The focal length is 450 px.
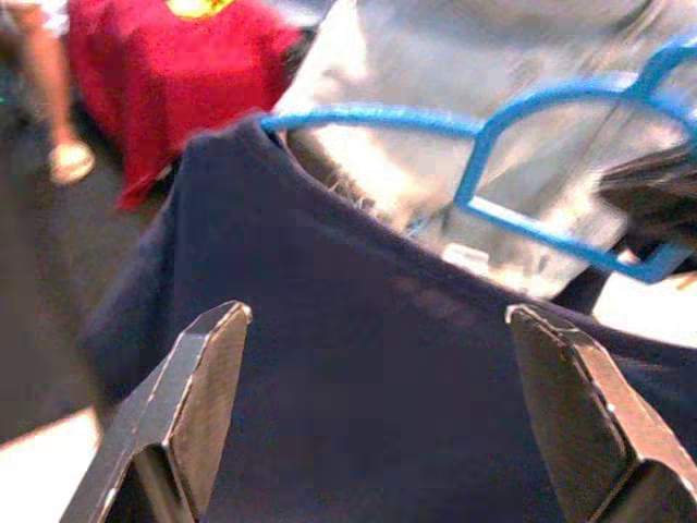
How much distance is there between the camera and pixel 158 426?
0.067 meters

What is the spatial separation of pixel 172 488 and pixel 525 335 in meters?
0.076

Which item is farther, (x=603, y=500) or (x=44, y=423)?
(x=44, y=423)

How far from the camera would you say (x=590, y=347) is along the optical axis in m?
0.080

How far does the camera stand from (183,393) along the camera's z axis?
71 millimetres

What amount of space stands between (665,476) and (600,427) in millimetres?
10

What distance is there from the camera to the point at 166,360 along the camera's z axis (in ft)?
0.265

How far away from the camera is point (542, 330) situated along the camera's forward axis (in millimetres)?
90

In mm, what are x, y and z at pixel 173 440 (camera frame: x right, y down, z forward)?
(-27, 28, 66)

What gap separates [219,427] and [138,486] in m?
0.024

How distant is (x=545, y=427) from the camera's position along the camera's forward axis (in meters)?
0.090

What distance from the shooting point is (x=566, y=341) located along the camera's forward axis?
0.082 metres

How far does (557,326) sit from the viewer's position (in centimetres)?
8.8

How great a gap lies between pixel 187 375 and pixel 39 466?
3.296 ft

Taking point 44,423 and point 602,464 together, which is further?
point 44,423

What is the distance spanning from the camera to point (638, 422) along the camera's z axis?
67 mm

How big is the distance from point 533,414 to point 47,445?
102.0 centimetres

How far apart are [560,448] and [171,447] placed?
0.070 meters

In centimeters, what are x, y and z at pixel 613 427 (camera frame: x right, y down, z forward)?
(4.0, 2.6, 6.8)

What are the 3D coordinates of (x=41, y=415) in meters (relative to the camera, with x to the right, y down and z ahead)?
(-0.615, 0.311, 0.856)
